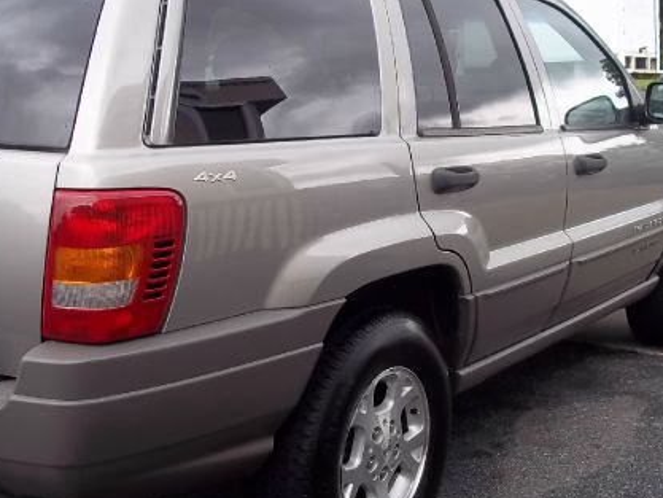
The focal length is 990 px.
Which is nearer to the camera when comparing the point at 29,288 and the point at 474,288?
the point at 29,288

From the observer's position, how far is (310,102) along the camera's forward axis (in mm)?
2752

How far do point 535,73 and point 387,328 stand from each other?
4.58 feet

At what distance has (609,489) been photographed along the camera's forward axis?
3.54 metres

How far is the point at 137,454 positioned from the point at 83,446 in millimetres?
146

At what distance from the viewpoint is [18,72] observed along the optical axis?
2426 millimetres

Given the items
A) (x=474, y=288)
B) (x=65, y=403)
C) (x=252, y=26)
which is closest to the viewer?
(x=65, y=403)

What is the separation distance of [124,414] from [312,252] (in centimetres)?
65

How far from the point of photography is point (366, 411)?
114 inches

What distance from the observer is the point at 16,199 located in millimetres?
2262

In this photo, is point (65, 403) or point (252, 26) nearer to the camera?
point (65, 403)

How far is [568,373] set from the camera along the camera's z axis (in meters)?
4.91

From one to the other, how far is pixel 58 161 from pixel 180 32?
465 millimetres

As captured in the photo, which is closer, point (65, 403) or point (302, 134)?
point (65, 403)

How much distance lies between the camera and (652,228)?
451 centimetres

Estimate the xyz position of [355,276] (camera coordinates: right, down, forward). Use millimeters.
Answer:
(65, 73, 2707)

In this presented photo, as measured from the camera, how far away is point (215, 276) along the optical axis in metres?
2.39

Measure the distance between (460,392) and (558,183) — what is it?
893mm

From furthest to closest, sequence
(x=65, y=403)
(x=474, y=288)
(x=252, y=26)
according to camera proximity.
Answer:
1. (x=474, y=288)
2. (x=252, y=26)
3. (x=65, y=403)

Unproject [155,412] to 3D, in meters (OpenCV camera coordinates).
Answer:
(-0.41, 0.38, 2.32)

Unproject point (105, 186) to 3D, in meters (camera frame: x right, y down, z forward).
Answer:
(-0.51, -0.14, 2.22)

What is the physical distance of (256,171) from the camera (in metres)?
2.48

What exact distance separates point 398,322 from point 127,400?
957 millimetres
